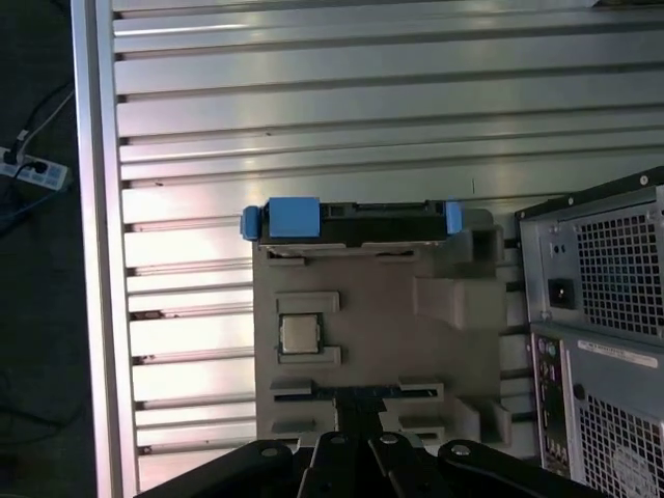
Does the surface at [485, 19] fall at a range of less than 60cm from the camera? Reply YES or NO.

YES

depth of the surface at [284, 119]
Tell me briefly.

Maybe 37.8cm.

Next: depth of the surface at [31, 431] minus depth of the surface at [531, 378]. Tell me briefly.

My estimate is 79.6cm.

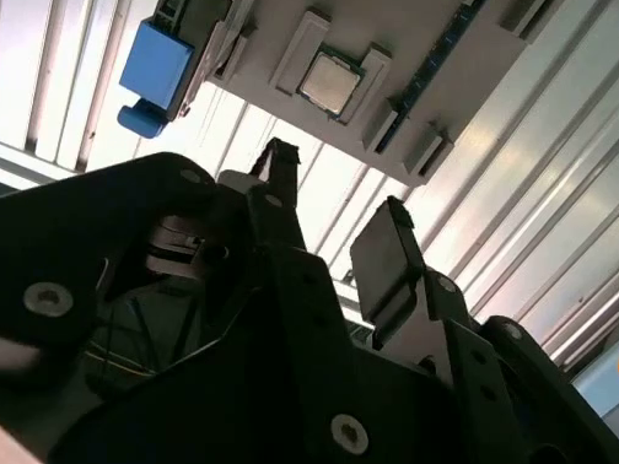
Does the surface at [523, 222] fall at a range of less than 76cm from the camera? Reply YES or NO.

YES

depth of the surface at [564, 382]
Tell me briefly.

Maybe 11.1cm.

Next: depth of the surface at [532, 195] minus depth of the surface at [402, 19]. Tell me briefly.

My estimate is 7.5cm.

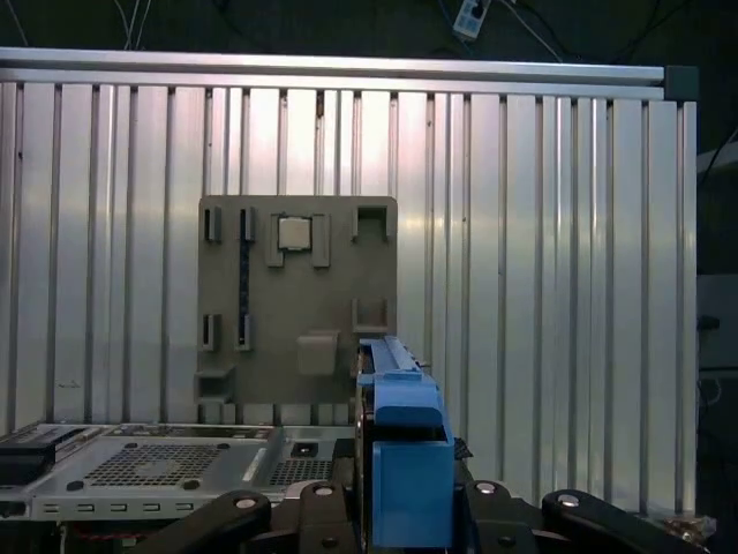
Does the surface at [203, 197] fall at a range of less than 20cm from the camera? Reply YES or NO.

NO

depth of the surface at [522, 346]
Tell me briefly.

Maybe 49.2cm.

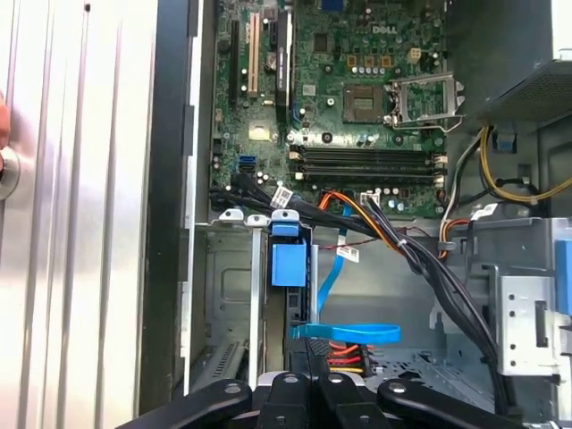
Does the surface at [206, 379] fall at a range of less than 57cm from the camera? Reply YES or NO.

YES

depth of the surface at [558, 307]
Tell me briefly.

Maybe 21.6cm.

